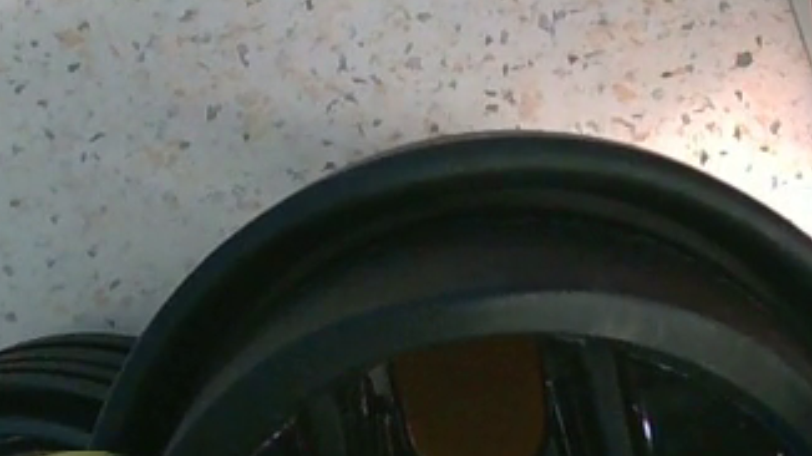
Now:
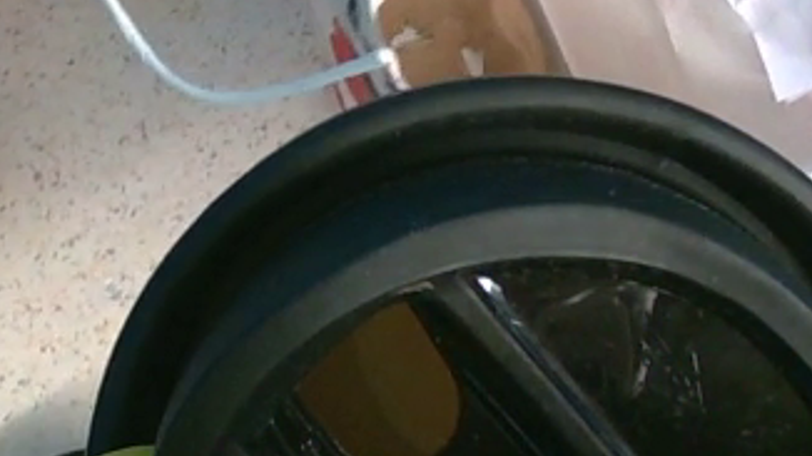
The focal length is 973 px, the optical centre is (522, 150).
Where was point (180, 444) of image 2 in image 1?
on the gripper
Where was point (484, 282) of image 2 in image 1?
moved
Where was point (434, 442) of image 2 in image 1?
moved
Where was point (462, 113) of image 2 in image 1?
moved
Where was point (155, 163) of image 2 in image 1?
out of view
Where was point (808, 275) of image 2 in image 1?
on the gripper
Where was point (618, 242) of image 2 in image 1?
moved
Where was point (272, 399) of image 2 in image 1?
on the gripper
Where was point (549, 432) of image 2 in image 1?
on the gripper
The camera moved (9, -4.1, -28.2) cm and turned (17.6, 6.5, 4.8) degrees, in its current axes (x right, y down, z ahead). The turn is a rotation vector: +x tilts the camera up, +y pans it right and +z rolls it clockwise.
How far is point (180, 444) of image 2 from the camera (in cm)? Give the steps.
Match in image 1: it moves with the camera, so can't triangulate
Estimated depth ≈ 7.3 cm
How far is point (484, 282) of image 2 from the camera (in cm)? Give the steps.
Match in image 1: it moved, so can't triangulate
Estimated depth ≈ 7.6 cm
